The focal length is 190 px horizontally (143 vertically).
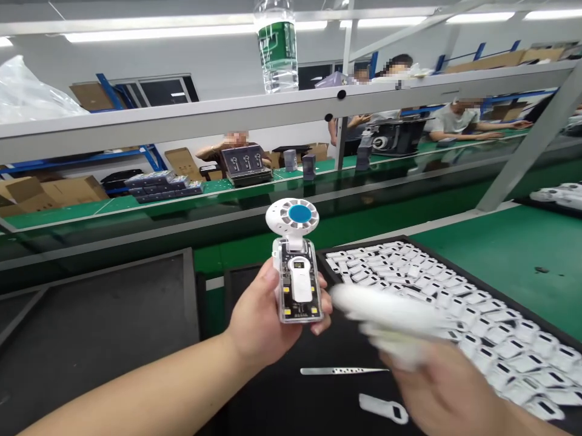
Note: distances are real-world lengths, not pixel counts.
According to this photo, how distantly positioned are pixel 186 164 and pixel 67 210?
188.3cm

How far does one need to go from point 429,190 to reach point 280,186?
1265 mm

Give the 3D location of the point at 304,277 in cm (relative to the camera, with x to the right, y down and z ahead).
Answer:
(1.3, 8.2, 20.2)

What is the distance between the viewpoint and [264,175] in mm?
1210

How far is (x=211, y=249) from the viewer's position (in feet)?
2.044

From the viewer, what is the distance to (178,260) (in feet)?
1.235

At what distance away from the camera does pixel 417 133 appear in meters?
1.556

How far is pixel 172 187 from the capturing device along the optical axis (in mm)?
1062

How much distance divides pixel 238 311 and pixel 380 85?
509 millimetres

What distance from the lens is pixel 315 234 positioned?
744mm

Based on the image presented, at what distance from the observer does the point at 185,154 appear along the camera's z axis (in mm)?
2694

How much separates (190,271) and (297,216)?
26.7cm

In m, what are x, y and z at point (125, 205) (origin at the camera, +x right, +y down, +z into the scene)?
(-1.060, -0.109, 1.063)

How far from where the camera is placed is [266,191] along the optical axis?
141.5 cm

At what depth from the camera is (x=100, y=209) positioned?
1.055 metres

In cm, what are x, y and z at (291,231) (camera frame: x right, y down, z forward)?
(0.0, 2.0, 21.8)

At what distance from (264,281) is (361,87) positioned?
0.441m
